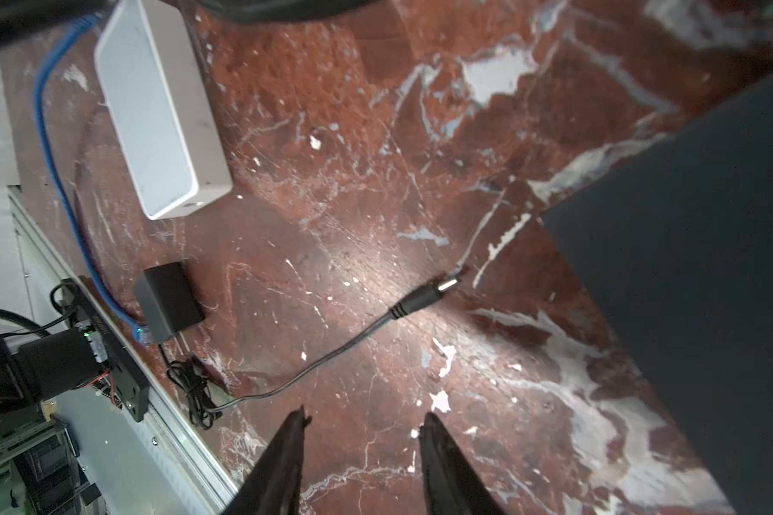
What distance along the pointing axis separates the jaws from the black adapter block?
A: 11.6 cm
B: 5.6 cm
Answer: A
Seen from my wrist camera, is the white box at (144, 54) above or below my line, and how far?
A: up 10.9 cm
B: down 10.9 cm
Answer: A
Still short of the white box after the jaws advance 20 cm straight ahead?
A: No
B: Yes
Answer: A
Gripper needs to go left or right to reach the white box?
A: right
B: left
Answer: B
